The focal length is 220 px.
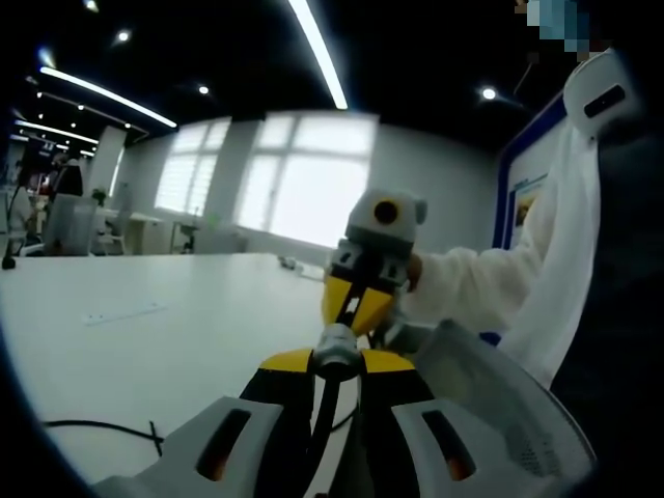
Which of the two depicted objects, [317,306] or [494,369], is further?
[317,306]

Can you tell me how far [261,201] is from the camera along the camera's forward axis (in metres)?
2.701

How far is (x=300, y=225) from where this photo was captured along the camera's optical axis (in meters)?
2.597

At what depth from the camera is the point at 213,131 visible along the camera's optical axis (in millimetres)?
2895

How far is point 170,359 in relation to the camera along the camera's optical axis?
1.009 ft

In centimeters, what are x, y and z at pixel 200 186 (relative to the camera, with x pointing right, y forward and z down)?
(-215.3, 293.6, -104.6)

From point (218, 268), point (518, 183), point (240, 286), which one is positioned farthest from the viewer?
point (518, 183)

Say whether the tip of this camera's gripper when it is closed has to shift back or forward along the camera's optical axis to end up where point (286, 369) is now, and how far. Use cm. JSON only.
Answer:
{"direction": "back", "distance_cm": 3.3}

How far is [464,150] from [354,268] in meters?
2.790

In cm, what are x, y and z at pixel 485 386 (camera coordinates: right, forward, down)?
(16.0, 15.9, 14.4)

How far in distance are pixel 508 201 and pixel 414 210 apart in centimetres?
251.2

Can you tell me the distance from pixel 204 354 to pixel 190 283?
48.9 centimetres

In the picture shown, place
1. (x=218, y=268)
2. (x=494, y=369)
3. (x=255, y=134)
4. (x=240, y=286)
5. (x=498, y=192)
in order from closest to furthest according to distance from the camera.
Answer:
1. (x=494, y=369)
2. (x=240, y=286)
3. (x=218, y=268)
4. (x=498, y=192)
5. (x=255, y=134)

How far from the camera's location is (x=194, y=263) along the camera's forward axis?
3.496ft

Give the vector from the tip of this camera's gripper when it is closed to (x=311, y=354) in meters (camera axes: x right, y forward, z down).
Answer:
(-0.015, -0.017, -0.008)

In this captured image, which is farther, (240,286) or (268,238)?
(268,238)

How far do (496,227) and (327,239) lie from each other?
201.1cm

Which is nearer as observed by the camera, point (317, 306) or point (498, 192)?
point (317, 306)

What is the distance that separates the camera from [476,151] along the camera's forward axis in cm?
210.9

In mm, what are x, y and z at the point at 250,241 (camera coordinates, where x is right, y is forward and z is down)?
(-1113, 2744, -135)

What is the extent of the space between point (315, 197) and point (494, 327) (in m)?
2.440

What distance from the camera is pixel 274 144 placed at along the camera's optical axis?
2656mm

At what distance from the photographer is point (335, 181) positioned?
2.496m

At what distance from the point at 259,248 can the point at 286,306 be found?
2.058m

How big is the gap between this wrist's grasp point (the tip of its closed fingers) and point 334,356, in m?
0.024

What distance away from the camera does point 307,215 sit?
8.448 feet

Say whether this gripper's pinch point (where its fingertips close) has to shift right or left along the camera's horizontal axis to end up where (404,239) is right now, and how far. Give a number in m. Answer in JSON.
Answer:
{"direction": "right", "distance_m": 0.071}
